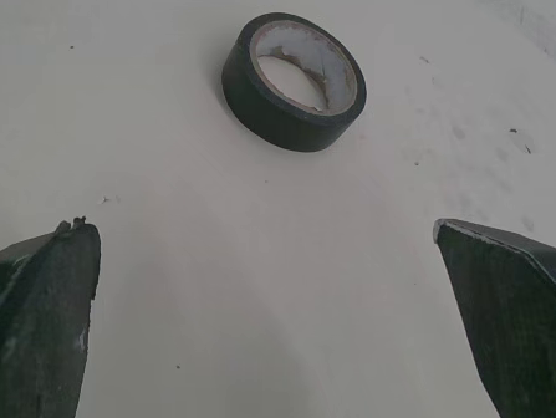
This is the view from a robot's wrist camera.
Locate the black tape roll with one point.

(294, 83)

